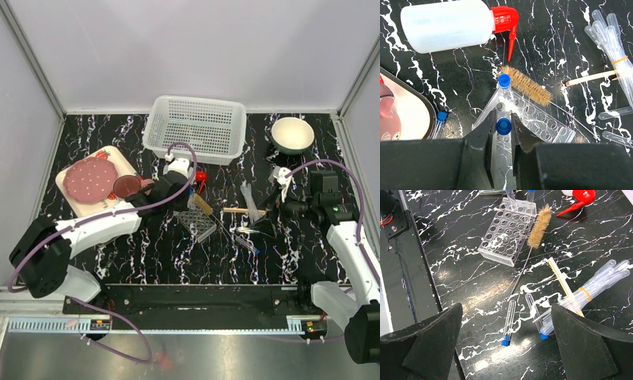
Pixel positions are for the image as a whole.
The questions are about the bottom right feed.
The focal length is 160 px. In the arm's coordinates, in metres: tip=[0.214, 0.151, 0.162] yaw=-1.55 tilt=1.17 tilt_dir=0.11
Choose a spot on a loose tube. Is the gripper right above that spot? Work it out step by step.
Loose tube: at (508, 322)
Where the gripper would land: (523, 319)
Error right in the image ~ -0.030 m
Error up in the image ~ -0.005 m
Image right, in the arm's axes = (cos(yaw), sin(yaw)) = (cos(-1.55), sin(-1.55)) = (0.021, -1.000)
Image up, in the arm's axes = (-sin(yaw), cos(yaw)) = (1.000, 0.021)
Move = error right * image right + error up * image up = -0.030 * (0.021, -1.000) + (-0.005) * (1.000, 0.021) = (-0.006, 0.030) m
Goal = tip + move = (0.214, 0.151) + (-0.006, 0.030) = (0.208, 0.181) m
Distance to move = sqrt((-0.006)**2 + 0.030**2) = 0.031 m
Lined up (within 0.02 m)? 0.031 >= 0.02, so no
